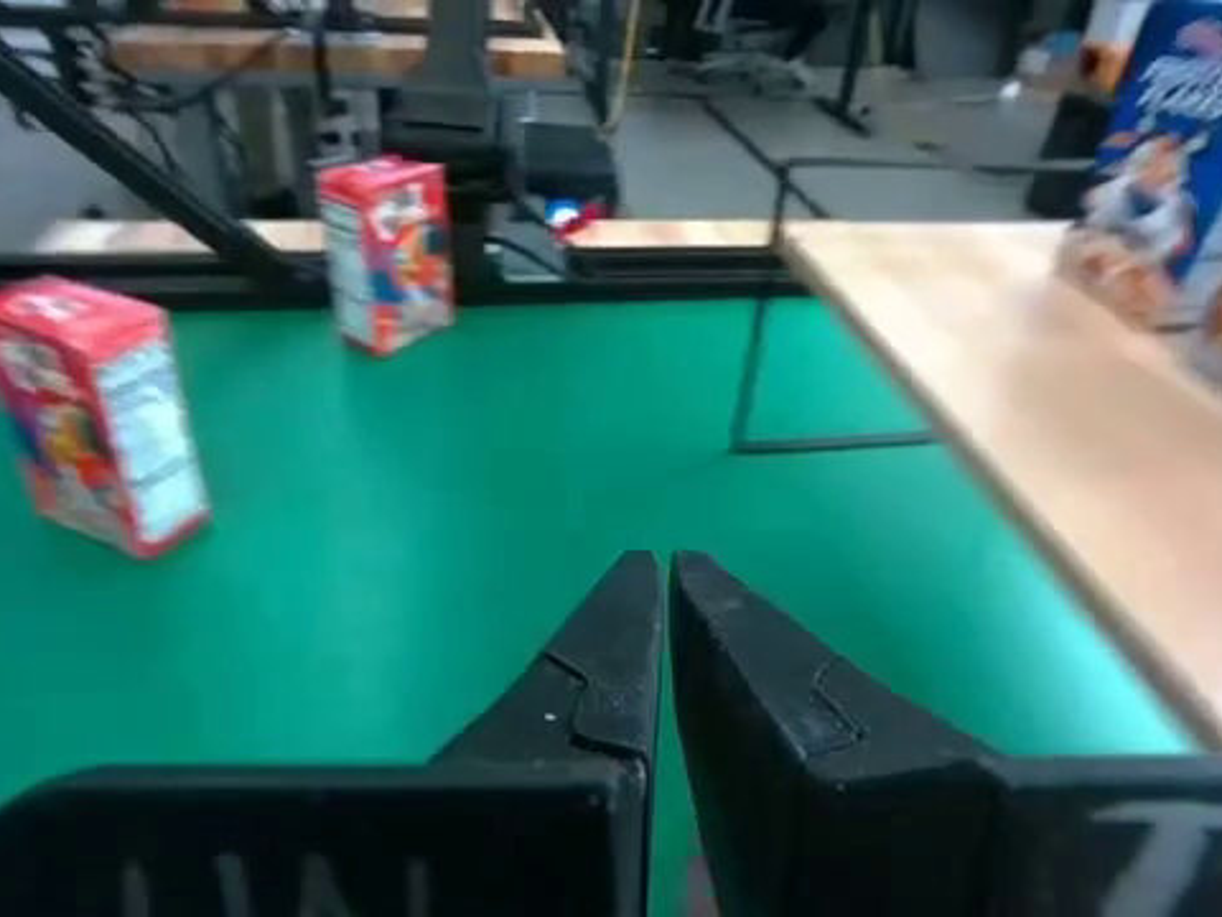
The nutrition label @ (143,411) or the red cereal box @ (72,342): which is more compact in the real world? the nutrition label
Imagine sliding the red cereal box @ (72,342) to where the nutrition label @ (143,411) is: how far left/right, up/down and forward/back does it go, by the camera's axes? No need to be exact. 1 cm to the right, 3 cm down, 3 cm forward
